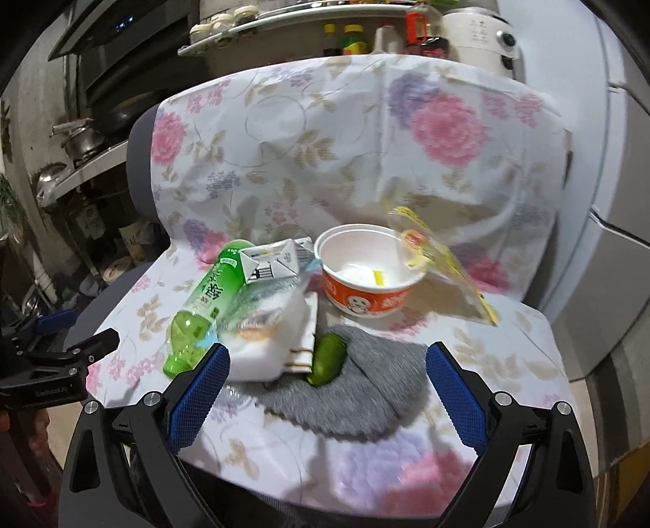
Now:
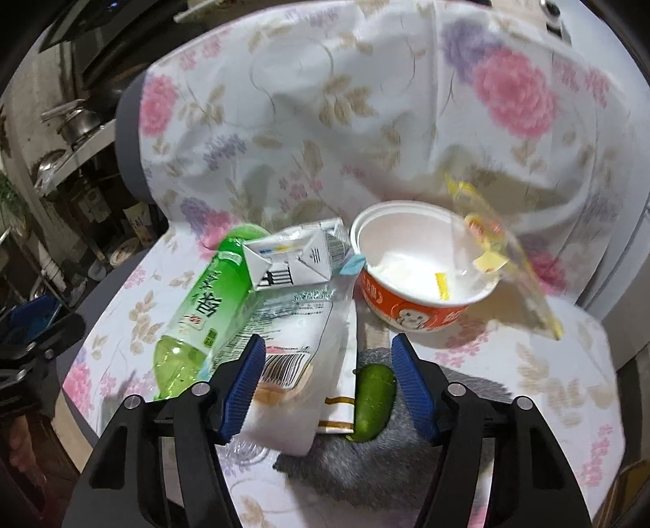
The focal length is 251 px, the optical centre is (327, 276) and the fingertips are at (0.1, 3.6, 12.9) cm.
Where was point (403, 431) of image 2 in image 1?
[351, 377]
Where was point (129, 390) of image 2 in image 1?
[137, 368]
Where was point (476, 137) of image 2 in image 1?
[412, 170]
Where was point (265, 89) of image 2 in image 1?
[256, 137]
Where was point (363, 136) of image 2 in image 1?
[327, 175]
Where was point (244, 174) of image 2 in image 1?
[238, 202]
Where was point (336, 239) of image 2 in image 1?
[303, 247]
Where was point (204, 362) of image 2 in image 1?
[208, 332]
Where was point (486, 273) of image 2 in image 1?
[412, 268]
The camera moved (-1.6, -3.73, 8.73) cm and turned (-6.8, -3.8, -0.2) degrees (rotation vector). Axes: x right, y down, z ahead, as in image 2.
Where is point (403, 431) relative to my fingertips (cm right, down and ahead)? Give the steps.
Same point in image 1: (351, 377)
Lens distortion: too large to triangulate
Estimated depth: about 13.8 cm
Right of the camera: about 5.1 cm
Down from the camera: about 10.3 cm
From the fingertips = (right, down, depth) - fingertips = (5.1, 10.3, 13.8) - (0.1, 3.6, 12.9) = (5.0, 6.7, 0.9) cm
Would the fingertips close on that exact spot? no
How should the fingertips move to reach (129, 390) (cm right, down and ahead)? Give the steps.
Same point in image 1: (137, 368)
Lens distortion: too large to triangulate
Estimated depth: about 19.6 cm
Right of the camera: about -22.6 cm
Down from the camera: about 13.0 cm
From the fingertips = (right, down, depth) - fingertips = (-22.6, 13.0, 19.6) - (0.1, 3.6, 12.9) = (-22.7, 9.4, 6.7) cm
Would the fingertips close on that exact spot? no
